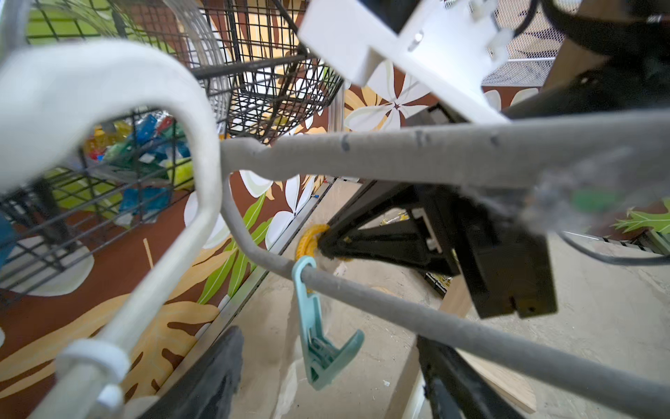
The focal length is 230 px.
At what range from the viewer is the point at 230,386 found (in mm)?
84

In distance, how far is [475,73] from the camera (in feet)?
0.296

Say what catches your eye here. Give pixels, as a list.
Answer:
- grey hanger (399,152)

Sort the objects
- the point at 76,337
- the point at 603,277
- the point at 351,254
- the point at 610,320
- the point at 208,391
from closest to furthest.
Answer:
the point at 208,391
the point at 351,254
the point at 76,337
the point at 610,320
the point at 603,277

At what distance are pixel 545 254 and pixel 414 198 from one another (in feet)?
0.155

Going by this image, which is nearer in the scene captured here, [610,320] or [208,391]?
[208,391]

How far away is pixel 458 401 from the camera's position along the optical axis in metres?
0.067

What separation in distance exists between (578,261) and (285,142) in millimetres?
614

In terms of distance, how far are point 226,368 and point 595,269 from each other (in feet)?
2.060

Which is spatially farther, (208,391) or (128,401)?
(128,401)

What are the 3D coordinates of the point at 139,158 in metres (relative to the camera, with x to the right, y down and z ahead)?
(-0.089, -0.020, 0.108)

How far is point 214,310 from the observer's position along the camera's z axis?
14.49 inches

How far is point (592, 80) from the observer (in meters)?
0.092

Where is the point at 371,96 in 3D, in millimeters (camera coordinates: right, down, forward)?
(98, -259, 590)

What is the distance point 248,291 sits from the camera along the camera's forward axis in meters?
0.395

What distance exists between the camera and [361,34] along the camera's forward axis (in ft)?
0.254

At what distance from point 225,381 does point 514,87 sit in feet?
2.046

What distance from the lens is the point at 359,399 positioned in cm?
27.7
